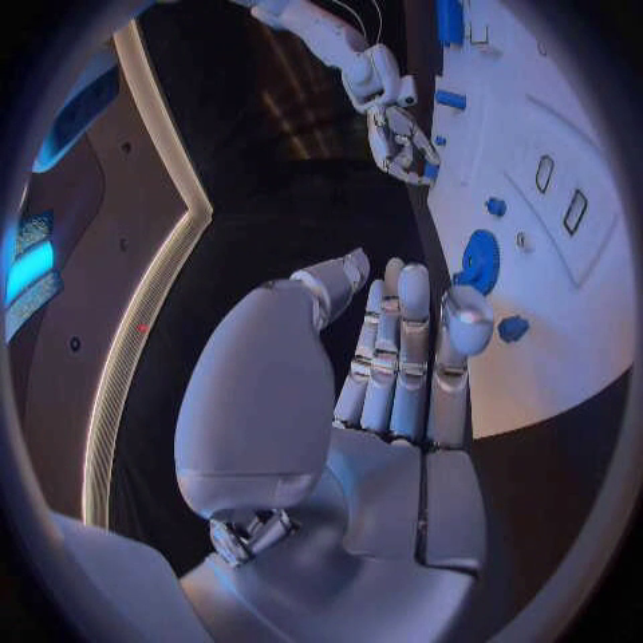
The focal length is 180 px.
### Please report the distance between the lens and the point at 190,292. Roughly is fine.
121 centimeters.

### Work out how far the point at 229,210 is from the camera's viewpoint. Roughly is fine.
152 centimeters.

### Distance between the point at 235,205 and the point at 229,210 please
Roughly is fine.
7 centimeters.

### hey which is further back, the point at 381,189 or the point at 235,205
The point at 235,205.

### Depth reading at the point at 315,198? Roughly is fine.
118 centimeters.

### If you stretched a string from the point at 263,129 straight to the point at 344,198, how long would it be? Roughly is fine.
80 centimeters.

